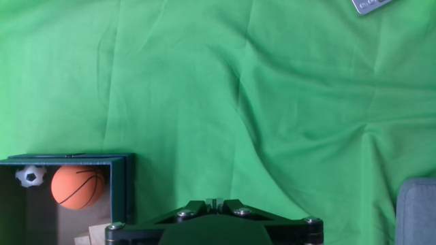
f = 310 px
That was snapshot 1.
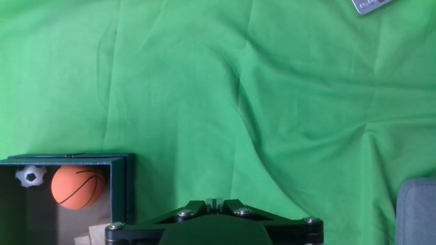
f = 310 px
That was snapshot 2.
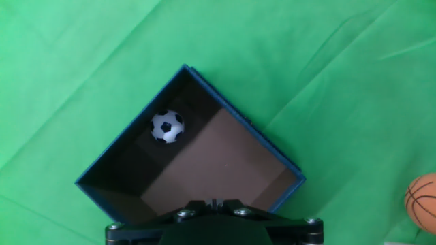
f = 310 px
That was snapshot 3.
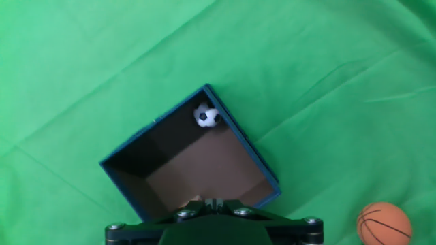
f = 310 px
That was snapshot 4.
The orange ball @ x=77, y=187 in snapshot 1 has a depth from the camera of 35.4 cm.
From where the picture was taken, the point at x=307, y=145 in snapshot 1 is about 42.5 cm away.
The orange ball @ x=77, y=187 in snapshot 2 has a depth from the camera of 35.4 cm.
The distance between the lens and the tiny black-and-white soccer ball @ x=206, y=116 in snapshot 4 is 36.8 cm.
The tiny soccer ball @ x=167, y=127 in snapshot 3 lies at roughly 30.3 cm from the camera.
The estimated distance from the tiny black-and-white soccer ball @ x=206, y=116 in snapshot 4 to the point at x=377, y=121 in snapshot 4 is 22.0 cm.
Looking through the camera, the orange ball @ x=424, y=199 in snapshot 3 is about 29.2 cm away.
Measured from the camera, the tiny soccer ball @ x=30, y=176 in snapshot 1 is 37.8 cm away.
